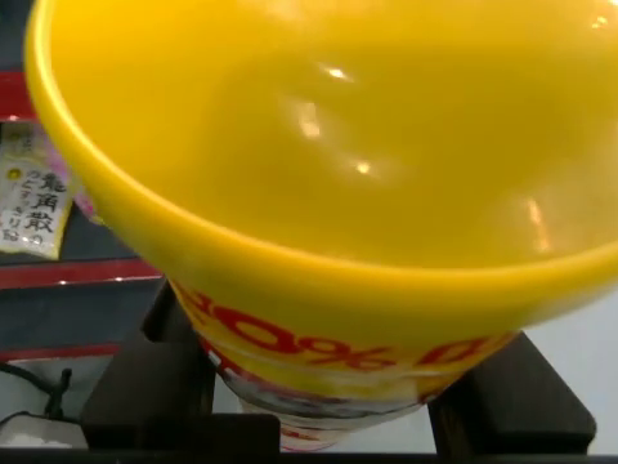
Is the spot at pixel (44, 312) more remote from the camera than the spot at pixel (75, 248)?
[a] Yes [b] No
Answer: [a]
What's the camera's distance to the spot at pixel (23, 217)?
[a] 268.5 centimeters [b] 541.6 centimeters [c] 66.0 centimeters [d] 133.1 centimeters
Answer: [c]
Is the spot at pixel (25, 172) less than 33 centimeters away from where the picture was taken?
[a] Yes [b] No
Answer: [b]
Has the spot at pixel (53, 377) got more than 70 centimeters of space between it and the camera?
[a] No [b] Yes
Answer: [b]
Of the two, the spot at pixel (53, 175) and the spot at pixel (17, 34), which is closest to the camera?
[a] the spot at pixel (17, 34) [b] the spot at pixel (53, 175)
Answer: [a]
